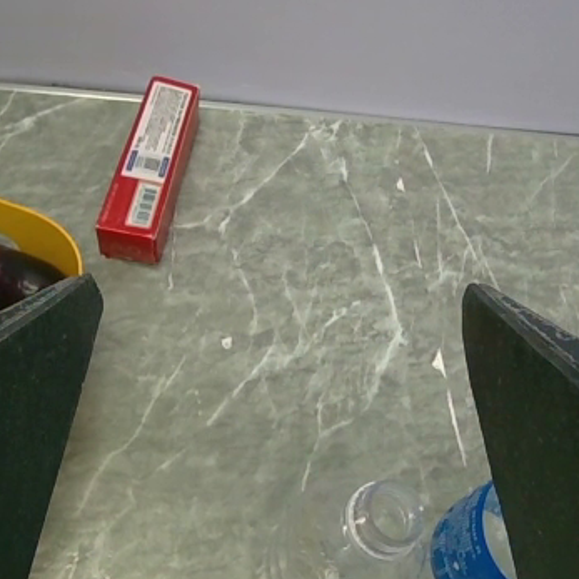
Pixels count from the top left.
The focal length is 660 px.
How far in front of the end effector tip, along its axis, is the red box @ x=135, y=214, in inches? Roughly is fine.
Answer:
10in.
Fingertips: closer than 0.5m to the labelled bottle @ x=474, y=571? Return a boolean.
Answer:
True
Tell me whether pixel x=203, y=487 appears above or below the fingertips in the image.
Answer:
Below.
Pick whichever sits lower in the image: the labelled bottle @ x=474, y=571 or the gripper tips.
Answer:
The labelled bottle @ x=474, y=571.
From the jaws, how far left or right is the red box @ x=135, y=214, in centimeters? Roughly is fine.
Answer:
Left: 13cm.
